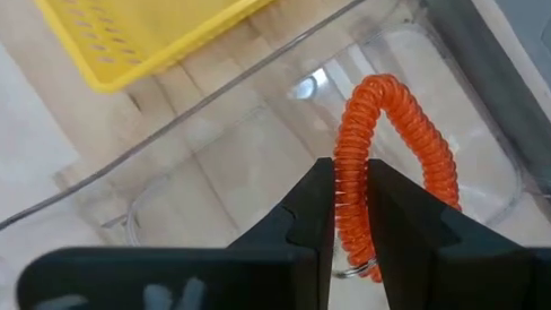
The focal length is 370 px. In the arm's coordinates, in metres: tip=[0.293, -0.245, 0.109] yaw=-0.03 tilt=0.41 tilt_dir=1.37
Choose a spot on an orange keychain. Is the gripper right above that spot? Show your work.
Orange keychain: at (352, 155)
Going straight down, the gripper lands at: (352, 170)
Error right in the image ~ 0.000 m
Error up in the image ~ 0.005 m
Image right, in the arm's axes = (cos(yaw), sin(yaw)) = (cos(-0.03), sin(-0.03)) = (1.000, -0.030)
Image up, in the arm's axes = (-sin(yaw), cos(yaw)) = (0.030, 1.000)
Move = error right * image right + error up * image up = 0.000 * (1.000, -0.030) + 0.005 * (0.030, 1.000) = (0.000, 0.005) m
New position = tip + move = (0.293, -0.245) + (0.000, 0.005) = (0.293, -0.240) m
Length of the move = sqrt(0.000**2 + 0.005**2) = 0.005 m
Lined up (within 0.02 m)? 0.005 < 0.02, so yes
